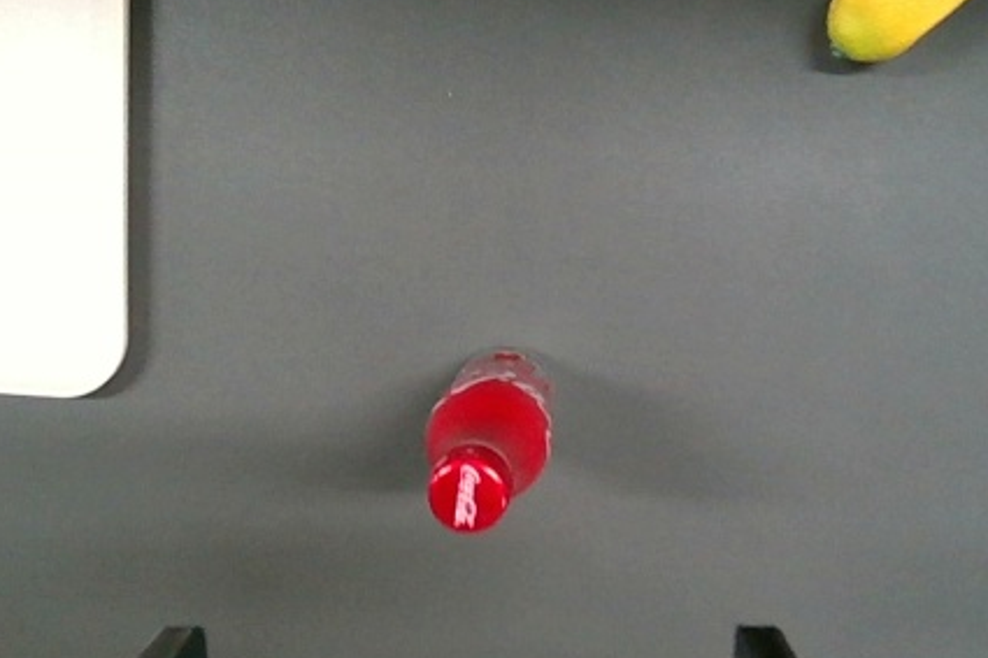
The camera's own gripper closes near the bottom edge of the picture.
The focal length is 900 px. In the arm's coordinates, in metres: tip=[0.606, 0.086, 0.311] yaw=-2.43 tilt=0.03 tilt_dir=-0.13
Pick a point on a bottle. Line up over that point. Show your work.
Bottle: at (489, 433)
Going straight down, the gripper lands at: (505, 428)
Offset right in the image ≈ -0.006 m
Offset up in the image ≈ -0.001 m
Image right, in the arm's axes = (cos(yaw), sin(yaw)) = (cos(-2.43), sin(-2.43)) = (-0.757, -0.653)
Image up, in the arm's axes = (-sin(yaw), cos(yaw)) = (0.653, -0.757)
Move = offset right * image right + offset up * image up = -0.006 * (-0.757, -0.653) + (-0.001) * (0.653, -0.757) = (0.004, 0.005) m
New position = tip + move = (0.606, 0.086) + (0.004, 0.005) = (0.610, 0.091) m
Length of the move = sqrt(0.004^2 + 0.005^2) = 0.006 m
Already lined up (within 0.02 m)? 0.006 < 0.02, so yes
